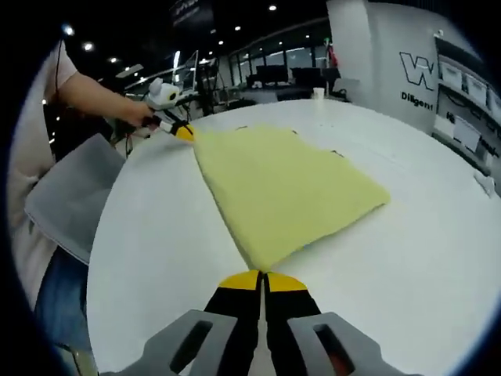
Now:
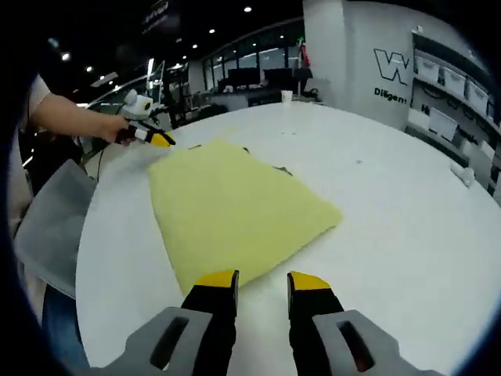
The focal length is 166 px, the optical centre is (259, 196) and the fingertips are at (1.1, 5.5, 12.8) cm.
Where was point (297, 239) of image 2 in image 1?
[350, 212]
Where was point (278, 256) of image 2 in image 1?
[329, 228]
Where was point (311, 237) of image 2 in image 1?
[363, 212]
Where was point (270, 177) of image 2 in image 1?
[321, 158]
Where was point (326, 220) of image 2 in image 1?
[377, 198]
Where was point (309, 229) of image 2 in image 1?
[361, 204]
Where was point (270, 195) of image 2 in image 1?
[325, 172]
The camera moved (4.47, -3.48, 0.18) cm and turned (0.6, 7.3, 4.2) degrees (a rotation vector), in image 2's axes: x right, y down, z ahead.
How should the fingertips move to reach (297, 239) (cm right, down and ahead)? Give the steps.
In image 1: (350, 212)
Lens distortion: large, but it has little effect on this depth
With the camera's turn undone = (350, 212) rotated by (-0.6, -7.3, -4.2) degrees = (325, 207)
Shift in y = 207 - 239 = -32 px
Pixels from centre = 207 - 196 = 11 px
Depth = (focal length * move down - pixels from centre * move ahead) / shift = (166 * (-3.48) - 11 * 0.18) / (-32) = (-577.68 - 1.98) / (-32) = -579.66 / (-32) = 18.1 cm
Right of the camera ≈ 4.4 cm
Down from the camera ≈ 4.9 cm
Offset = (right, down, depth) - fingertips = (4.4, 4.9, 18.1) - (1.1, 5.5, 12.8) = (3.3, -0.6, 5.3) cm
Would closing now pinch that exact spot? no
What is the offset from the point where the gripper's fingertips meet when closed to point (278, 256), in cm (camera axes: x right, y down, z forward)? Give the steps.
In image 1: (329, 228)
Lens distortion: too large to triangulate
Estimated depth ≈ 15.8 cm
Right of the camera ≈ 1.9 cm
Down from the camera ≈ 6.0 cm
Offset = (right, down, depth) - fingertips = (1.9, 6.0, 15.8) - (1.1, 5.5, 12.8) = (0.8, 0.5, 3.0) cm
Would closing now pinch that exact spot? no
